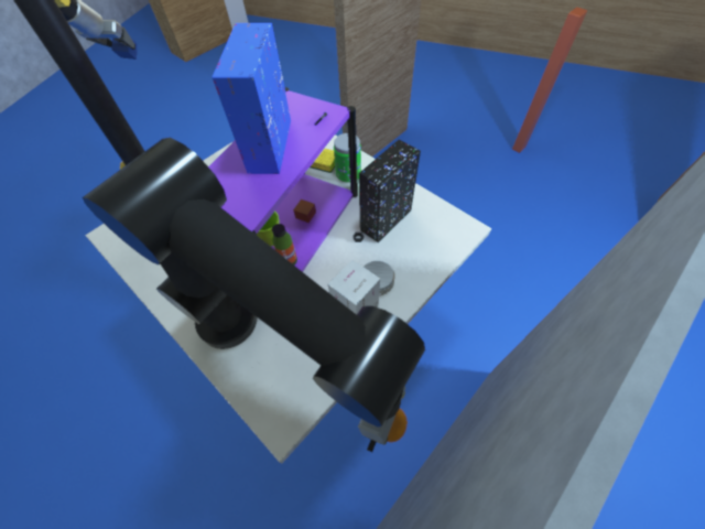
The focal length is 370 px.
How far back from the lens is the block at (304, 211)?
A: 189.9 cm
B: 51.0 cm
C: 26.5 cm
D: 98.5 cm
D
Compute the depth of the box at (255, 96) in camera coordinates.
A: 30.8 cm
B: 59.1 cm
B
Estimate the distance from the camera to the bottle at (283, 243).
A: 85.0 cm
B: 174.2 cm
A
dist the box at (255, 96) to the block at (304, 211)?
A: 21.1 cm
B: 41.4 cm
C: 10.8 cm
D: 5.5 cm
B
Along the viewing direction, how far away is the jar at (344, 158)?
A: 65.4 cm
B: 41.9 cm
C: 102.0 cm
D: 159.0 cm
C
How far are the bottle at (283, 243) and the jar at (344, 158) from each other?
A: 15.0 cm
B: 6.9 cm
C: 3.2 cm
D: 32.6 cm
D
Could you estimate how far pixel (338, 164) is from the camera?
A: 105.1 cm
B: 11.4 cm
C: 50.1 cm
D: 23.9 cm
A
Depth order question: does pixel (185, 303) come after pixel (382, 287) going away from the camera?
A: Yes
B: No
B
